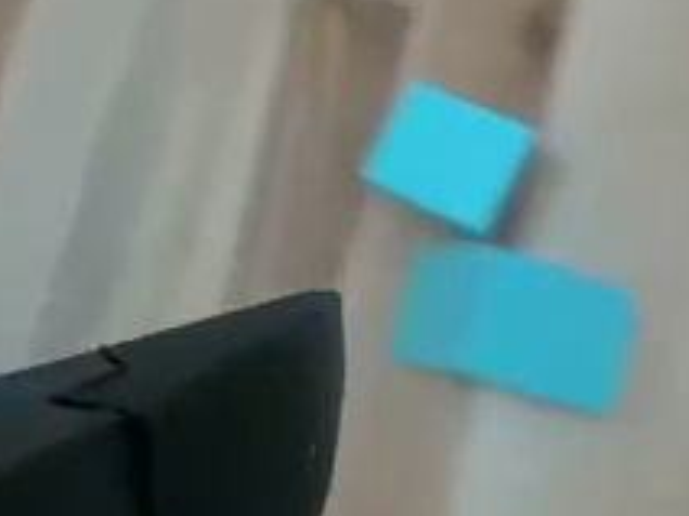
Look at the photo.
What's the depth to the surface at (8, 24)? Answer in centimetres. 34.5
What is the distance between the camera and the surface at (66, 319)? Answer in centimetres. 31.3
Guess how far the surface at (105, 219) is from the lens. Answer in centimetres. 31.5
the camera and the surface at (342, 494) less than 10 cm apart? no
Depth reading at the surface at (593, 433)? Answer in centimetres. 24.9
